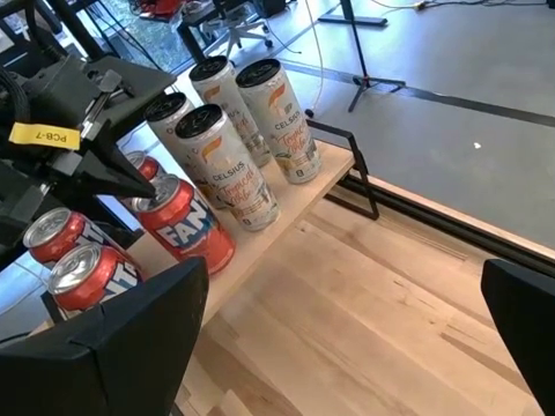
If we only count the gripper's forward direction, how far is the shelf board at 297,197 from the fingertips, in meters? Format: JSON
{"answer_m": 0.373}
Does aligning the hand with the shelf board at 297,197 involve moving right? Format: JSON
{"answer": false}
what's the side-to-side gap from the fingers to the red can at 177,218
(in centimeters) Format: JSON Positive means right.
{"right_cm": -15.3}
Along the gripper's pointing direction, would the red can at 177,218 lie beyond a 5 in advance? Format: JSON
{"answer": true}
